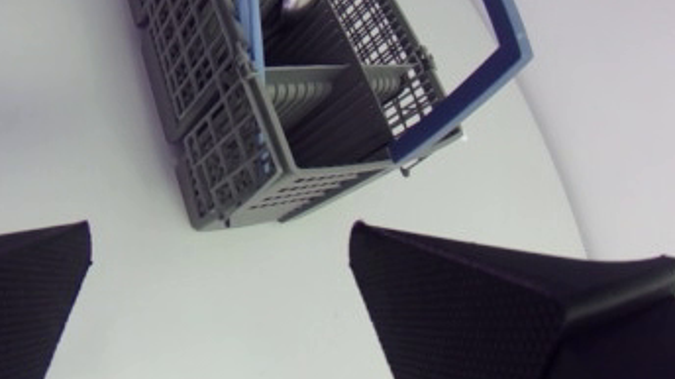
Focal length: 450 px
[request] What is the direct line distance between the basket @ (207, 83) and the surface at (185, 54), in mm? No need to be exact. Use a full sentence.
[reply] The basket @ (207, 83) and the surface at (185, 54) are 31 mm apart.
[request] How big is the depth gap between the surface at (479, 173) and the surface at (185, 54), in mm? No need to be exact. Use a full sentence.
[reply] The camera's distance to the surface at (479, 173) is greater than its distance to the surface at (185, 54) by 281 mm.
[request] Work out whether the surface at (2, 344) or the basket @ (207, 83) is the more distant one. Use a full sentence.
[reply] Measured from the camera, the farther of the surface at (2, 344) and the basket @ (207, 83) is the basket @ (207, 83).
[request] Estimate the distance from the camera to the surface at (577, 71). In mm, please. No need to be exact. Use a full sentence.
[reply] From where the picture was taken, the surface at (577, 71) is about 647 mm away.
